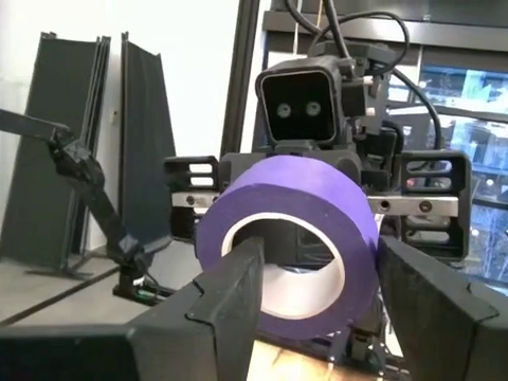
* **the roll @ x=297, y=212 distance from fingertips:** 0.6 inches
